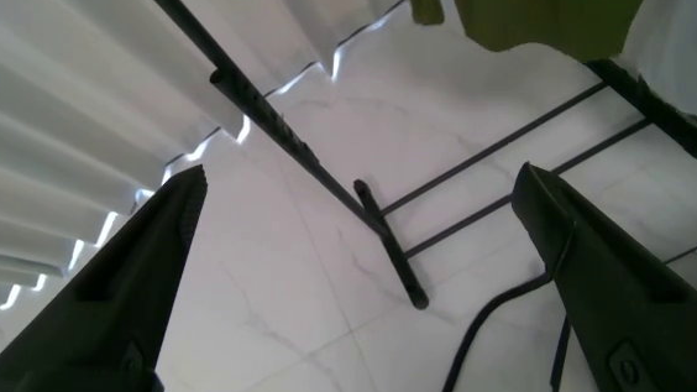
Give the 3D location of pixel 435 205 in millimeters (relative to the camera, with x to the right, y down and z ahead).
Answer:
(240, 27, 1131)

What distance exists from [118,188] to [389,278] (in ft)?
3.548

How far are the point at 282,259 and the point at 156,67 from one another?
0.687m

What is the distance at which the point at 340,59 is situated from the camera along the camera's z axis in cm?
146.2

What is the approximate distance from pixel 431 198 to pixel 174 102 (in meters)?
0.901

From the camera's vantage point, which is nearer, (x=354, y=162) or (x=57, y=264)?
(x=354, y=162)

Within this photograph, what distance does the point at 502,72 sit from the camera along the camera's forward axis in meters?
1.212

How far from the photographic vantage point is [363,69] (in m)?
1.408

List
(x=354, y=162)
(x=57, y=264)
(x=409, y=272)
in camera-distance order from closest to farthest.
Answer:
(x=409, y=272)
(x=354, y=162)
(x=57, y=264)

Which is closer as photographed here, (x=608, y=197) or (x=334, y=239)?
(x=608, y=197)

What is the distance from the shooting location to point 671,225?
2.988ft

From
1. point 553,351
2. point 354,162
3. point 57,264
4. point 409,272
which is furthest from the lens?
point 57,264

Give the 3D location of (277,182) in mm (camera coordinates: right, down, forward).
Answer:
(-241, -46, 1353)

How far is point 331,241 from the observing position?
120.3cm

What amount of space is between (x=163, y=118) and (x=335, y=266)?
796 millimetres

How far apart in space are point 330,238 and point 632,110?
33.65 inches

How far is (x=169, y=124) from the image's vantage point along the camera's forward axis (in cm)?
139.4

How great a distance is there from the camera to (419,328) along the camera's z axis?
1022 millimetres

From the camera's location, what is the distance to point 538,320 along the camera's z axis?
93.4 cm

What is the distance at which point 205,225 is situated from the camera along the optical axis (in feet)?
4.555

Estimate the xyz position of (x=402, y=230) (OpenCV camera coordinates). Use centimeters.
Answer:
(14.9, 9.7, 113.5)

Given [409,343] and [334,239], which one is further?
[334,239]

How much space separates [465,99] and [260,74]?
0.722 meters
